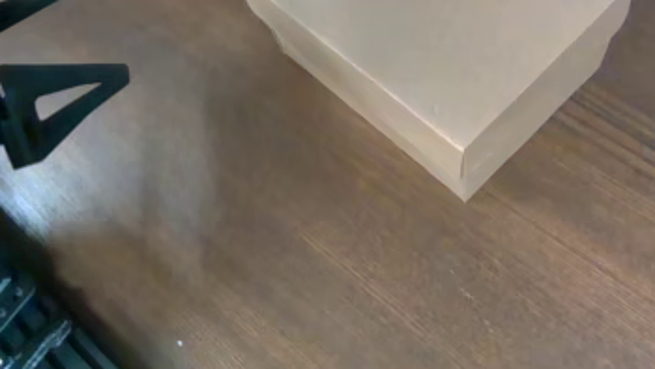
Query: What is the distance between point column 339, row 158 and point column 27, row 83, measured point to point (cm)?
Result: 22.0 cm
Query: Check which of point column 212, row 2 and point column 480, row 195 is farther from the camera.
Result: point column 212, row 2
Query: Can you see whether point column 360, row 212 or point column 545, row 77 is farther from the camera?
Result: point column 360, row 212
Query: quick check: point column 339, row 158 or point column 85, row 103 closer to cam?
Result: point column 85, row 103
